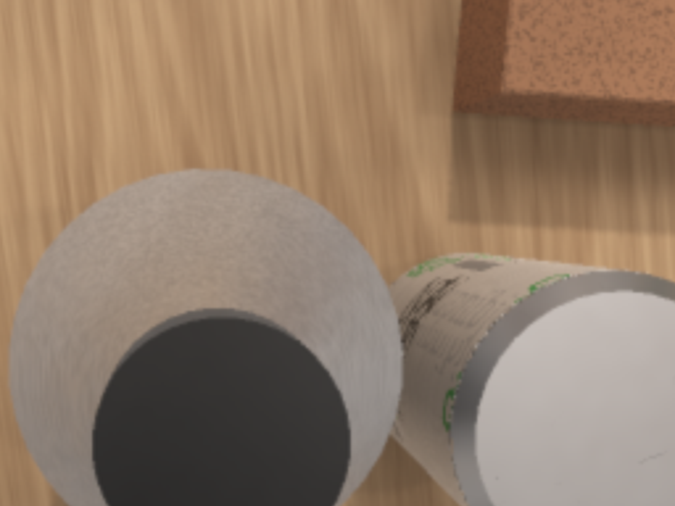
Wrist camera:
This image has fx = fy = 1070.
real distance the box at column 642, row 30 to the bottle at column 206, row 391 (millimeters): 210
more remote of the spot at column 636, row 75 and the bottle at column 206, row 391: spot at column 636, row 75
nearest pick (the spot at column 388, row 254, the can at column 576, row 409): can at column 576, row 409
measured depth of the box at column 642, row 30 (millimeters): 294
